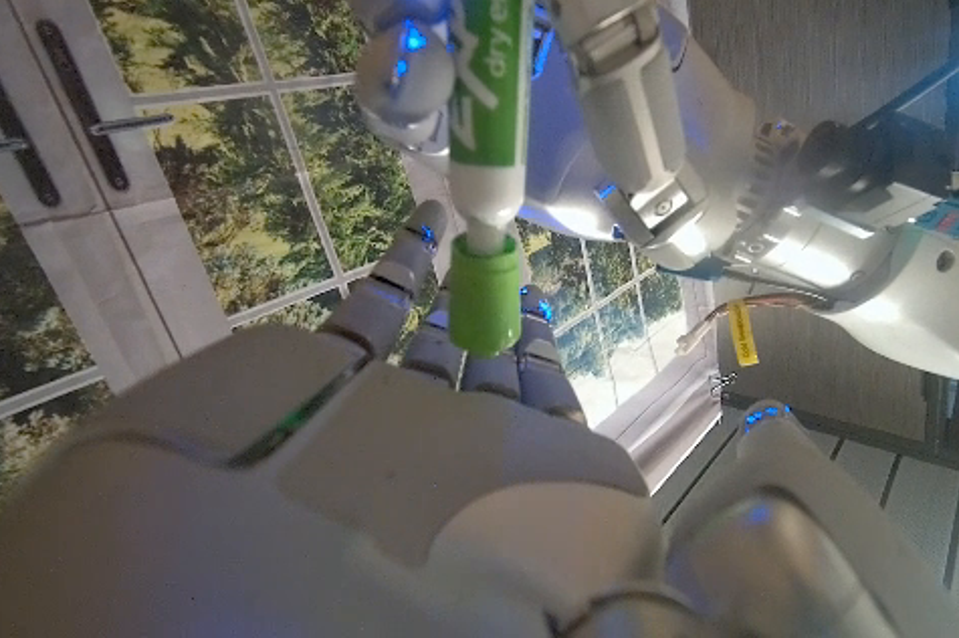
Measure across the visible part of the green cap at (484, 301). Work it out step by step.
True span ≈ 2.2 cm
Edges: (484, 255), (484, 354)
Span in pixels = 354 - 255 = 99 px
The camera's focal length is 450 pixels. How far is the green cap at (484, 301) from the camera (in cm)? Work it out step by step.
Depth = focal length · true span / span in pixels = 450 · 2.2 / 99 = 10.0 cm
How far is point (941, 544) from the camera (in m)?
1.50
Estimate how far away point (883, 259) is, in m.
0.19
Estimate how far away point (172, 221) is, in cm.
42.0
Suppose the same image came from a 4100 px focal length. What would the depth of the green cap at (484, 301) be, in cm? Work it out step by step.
Depth = focal length · true span / span in pixels = 4100 · 2.2 / 99 = 91.1 cm
